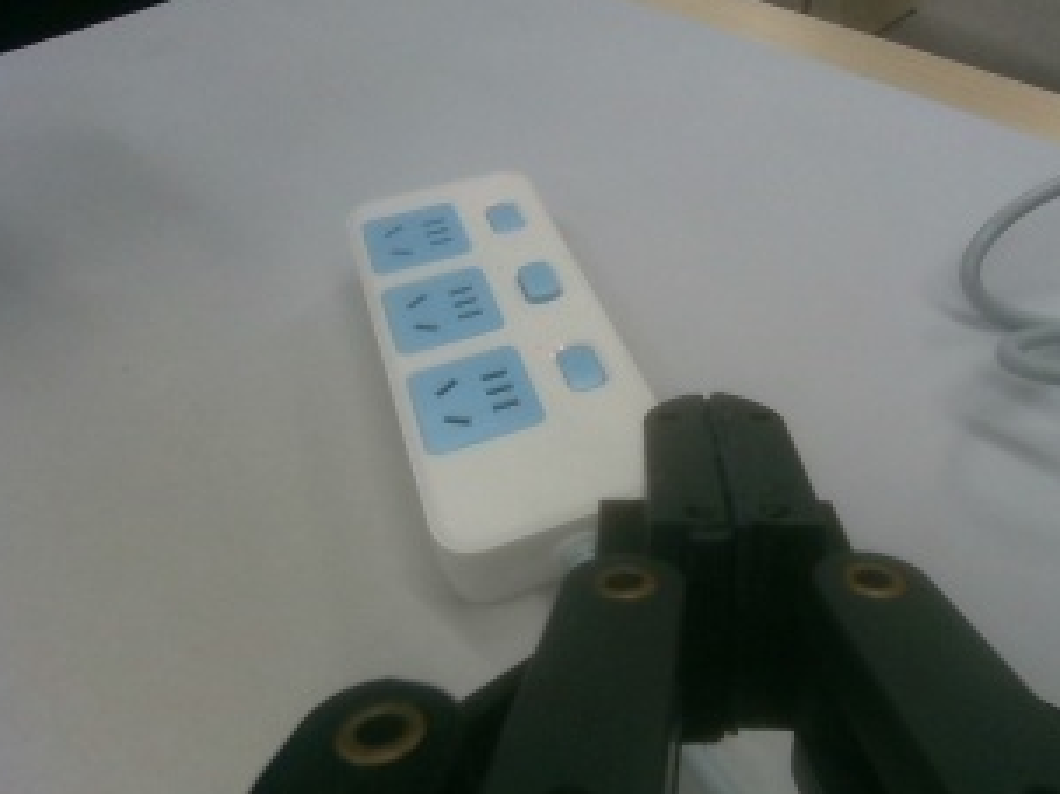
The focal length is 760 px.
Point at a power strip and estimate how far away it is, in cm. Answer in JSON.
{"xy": [523, 400], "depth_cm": 22.0}
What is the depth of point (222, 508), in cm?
23.2
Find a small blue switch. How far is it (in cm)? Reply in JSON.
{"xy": [582, 365], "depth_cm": 22.9}
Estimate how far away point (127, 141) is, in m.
0.370
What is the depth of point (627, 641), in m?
0.064
